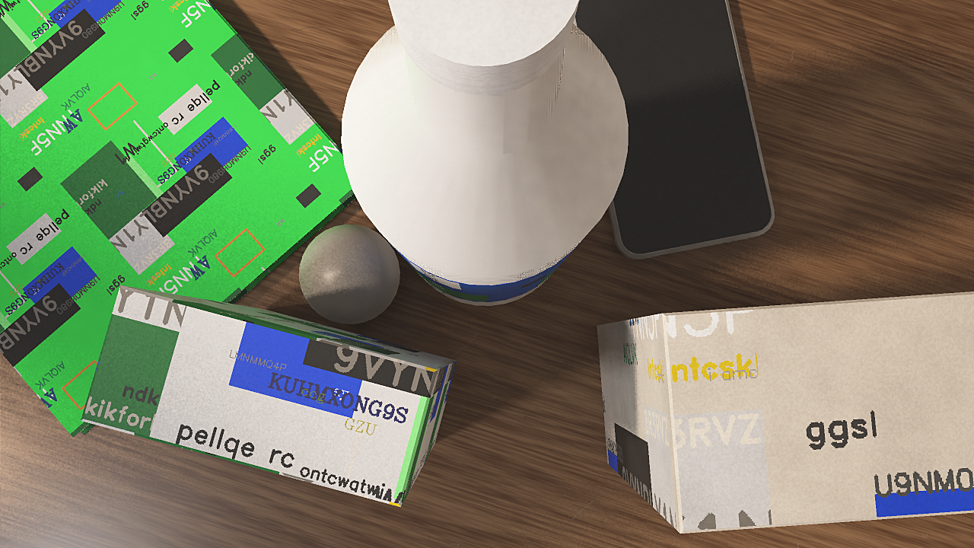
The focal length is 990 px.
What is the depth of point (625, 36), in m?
0.45
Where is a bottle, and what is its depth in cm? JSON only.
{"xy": [485, 141], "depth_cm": 19.7}
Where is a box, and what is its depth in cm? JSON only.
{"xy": [269, 392], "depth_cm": 26.6}
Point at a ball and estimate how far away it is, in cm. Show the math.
Position in the image: (349, 274)
Opposite edges: (299, 274), (399, 274)
Size in pixels = 399 − 299 = 100 px
Actual size ≈ 4.2 cm
Distance from the camera = focal length × actual size ÷ size in pixels = 990 × 4.2 ÷ 100 = 41.6 cm
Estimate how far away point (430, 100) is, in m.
0.18
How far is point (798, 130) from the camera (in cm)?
45.0
